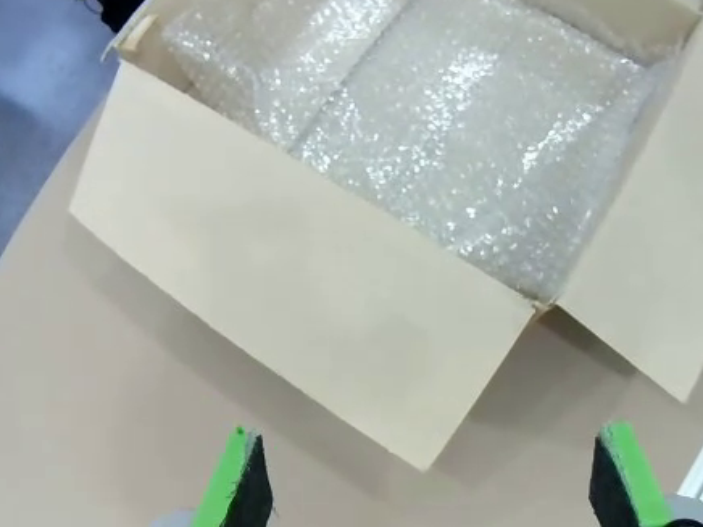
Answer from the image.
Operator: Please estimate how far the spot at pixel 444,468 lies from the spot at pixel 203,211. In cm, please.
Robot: 24.6 cm.
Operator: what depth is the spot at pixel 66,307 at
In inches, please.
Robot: 18.7 in.
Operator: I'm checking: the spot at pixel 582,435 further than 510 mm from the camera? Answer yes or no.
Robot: No.
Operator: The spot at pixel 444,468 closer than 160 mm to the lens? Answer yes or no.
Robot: No.
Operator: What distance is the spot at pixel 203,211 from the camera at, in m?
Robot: 0.383 m.
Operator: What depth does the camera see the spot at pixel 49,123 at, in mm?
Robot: 1649 mm.
